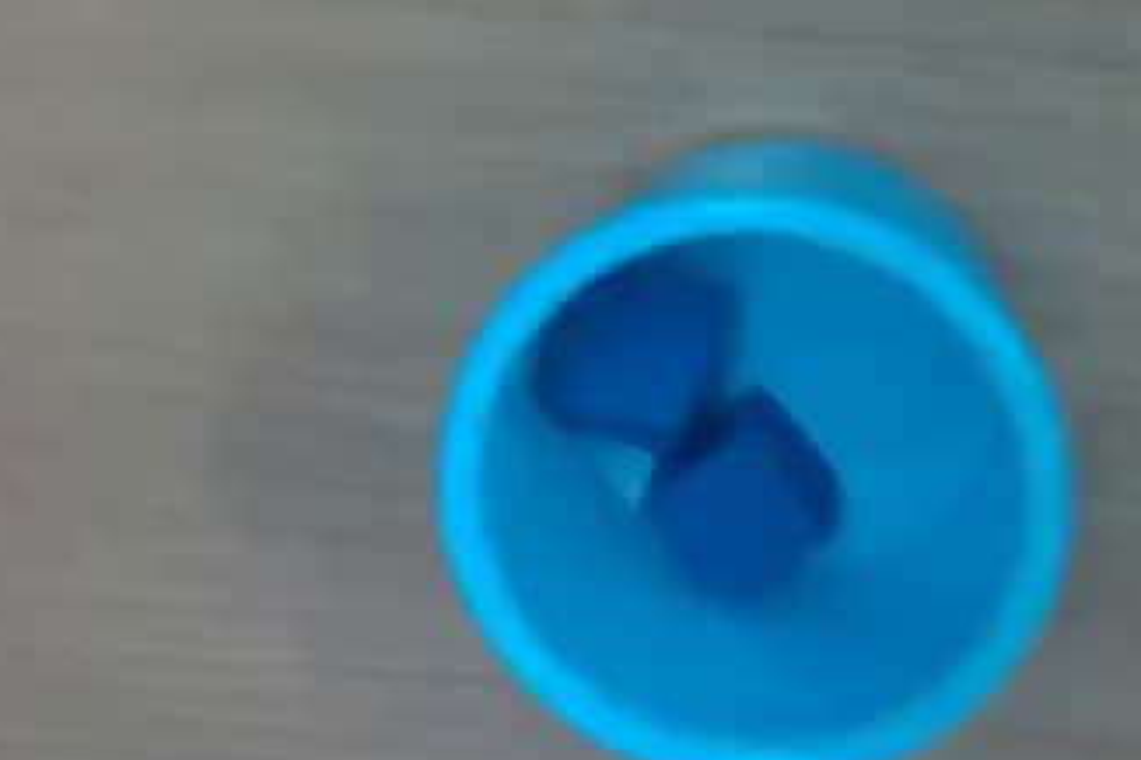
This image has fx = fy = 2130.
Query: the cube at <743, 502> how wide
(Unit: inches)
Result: 1.3 inches.
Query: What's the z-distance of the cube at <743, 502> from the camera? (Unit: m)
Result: 0.387 meters.
